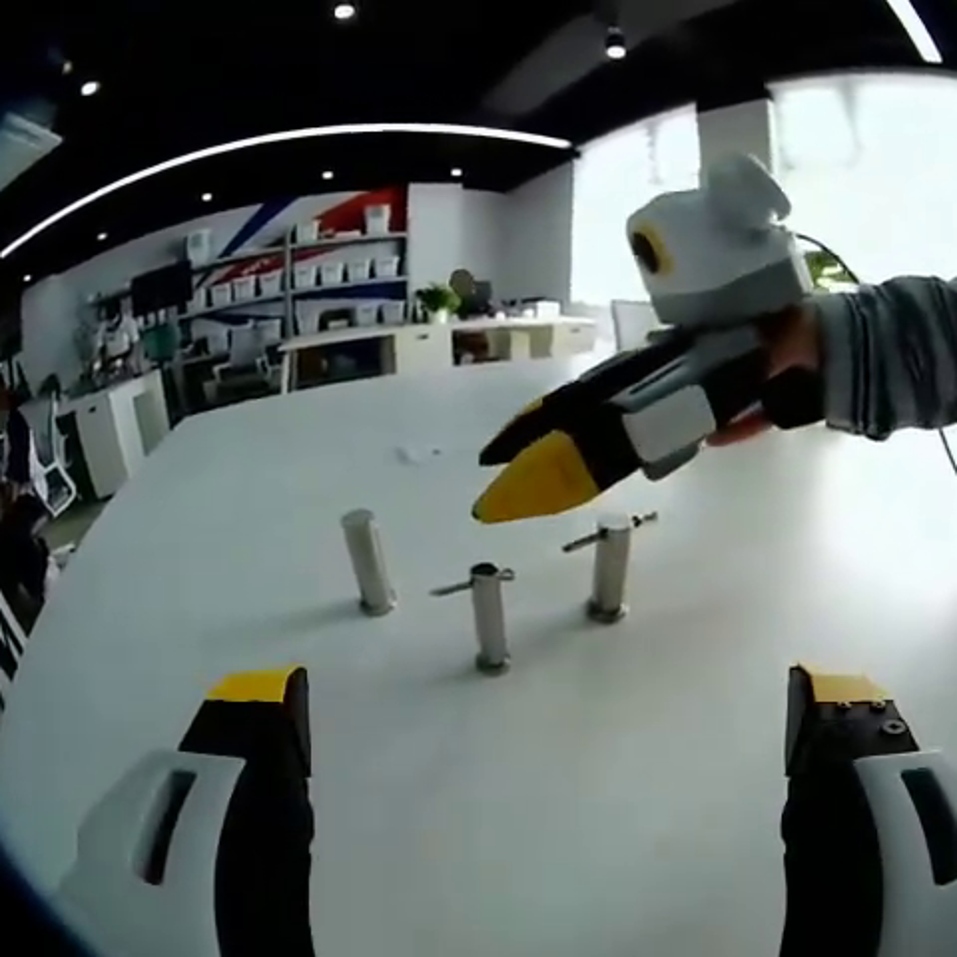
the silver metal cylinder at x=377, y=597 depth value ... 244 millimetres
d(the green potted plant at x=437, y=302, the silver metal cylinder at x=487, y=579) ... 3333 millimetres
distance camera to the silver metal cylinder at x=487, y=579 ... 186 millimetres
